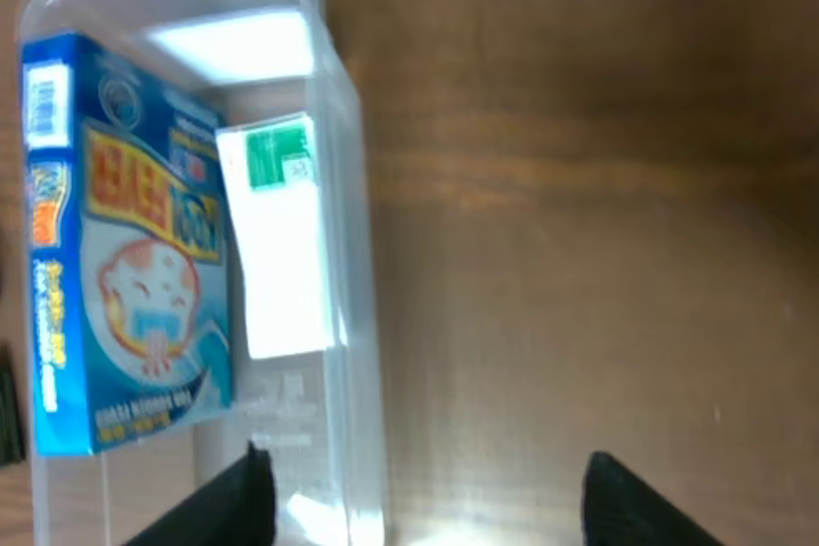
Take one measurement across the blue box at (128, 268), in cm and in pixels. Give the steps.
True size: about 17.0 cm
Opposite edges: (121, 57), (134, 438)
Apparent size = sqrt((134 - 121)^2 + (438 - 57)^2) = 381 px
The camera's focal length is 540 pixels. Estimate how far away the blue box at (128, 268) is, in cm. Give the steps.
Depth = focal length * true size / apparent size = 540 * 17.0 / 381 = 24.1 cm
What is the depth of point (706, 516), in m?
0.274
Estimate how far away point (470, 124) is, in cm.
29.7
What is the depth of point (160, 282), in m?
0.257
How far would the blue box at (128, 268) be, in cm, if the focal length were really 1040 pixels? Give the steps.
Depth = focal length * true size / apparent size = 1040 * 17.0 / 381 = 46.4 cm
